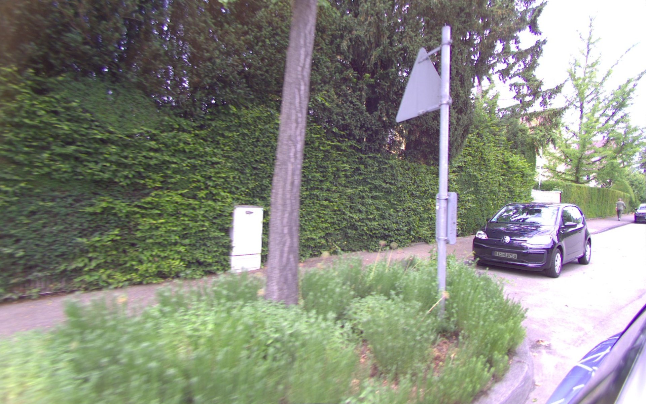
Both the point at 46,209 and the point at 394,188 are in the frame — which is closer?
the point at 46,209

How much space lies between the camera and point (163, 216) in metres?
5.08

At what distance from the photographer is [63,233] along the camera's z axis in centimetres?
430

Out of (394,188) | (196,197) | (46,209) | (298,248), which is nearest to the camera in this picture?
(46,209)

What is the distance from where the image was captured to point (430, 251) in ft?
28.0

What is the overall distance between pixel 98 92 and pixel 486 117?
12612 millimetres

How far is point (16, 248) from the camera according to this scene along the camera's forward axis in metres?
4.00

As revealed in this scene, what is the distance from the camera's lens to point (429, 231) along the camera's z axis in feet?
32.1

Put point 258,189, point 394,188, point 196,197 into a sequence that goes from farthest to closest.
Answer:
point 394,188 → point 258,189 → point 196,197

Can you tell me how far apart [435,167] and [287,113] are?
26.5ft

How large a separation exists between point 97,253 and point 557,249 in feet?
26.6

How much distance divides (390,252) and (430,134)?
10.6 ft

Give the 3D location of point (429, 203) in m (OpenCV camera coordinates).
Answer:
(3.26, 0.15, 9.81)

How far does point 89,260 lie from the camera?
187 inches

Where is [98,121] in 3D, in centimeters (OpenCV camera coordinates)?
(-293, -98, 443)

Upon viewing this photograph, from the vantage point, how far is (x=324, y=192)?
23.0 feet

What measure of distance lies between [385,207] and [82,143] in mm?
6411

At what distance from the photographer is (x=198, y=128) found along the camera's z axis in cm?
547

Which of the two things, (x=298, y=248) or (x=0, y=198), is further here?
(x=298, y=248)

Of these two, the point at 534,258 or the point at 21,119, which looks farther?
the point at 534,258

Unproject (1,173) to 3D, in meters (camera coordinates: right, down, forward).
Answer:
(-3.68, -0.27, 3.88)

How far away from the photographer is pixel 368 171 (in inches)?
316

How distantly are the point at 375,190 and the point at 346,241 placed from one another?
1462mm
